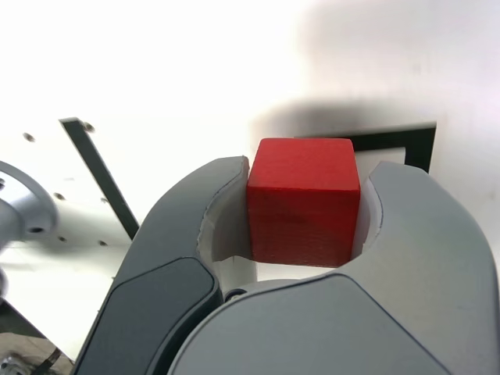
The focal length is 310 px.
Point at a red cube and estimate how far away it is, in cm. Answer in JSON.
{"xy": [302, 187], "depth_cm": 10.3}
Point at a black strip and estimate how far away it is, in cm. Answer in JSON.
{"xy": [73, 126], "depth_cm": 25.5}
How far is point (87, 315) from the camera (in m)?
0.460
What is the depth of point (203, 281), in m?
0.069
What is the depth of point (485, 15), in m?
0.167
